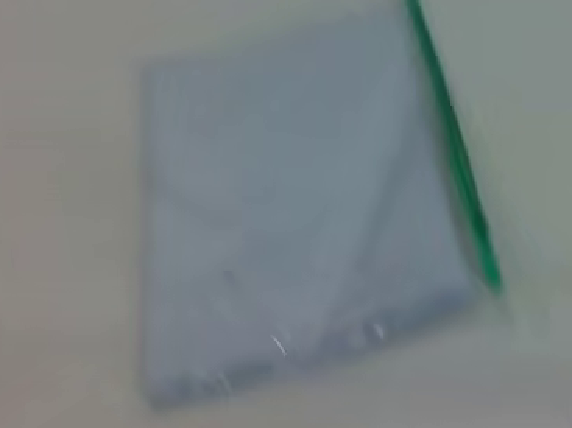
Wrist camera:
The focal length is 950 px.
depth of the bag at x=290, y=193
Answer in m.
The bag at x=290, y=193 sits about 0.559 meters away.

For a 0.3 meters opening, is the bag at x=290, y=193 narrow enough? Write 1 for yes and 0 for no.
1

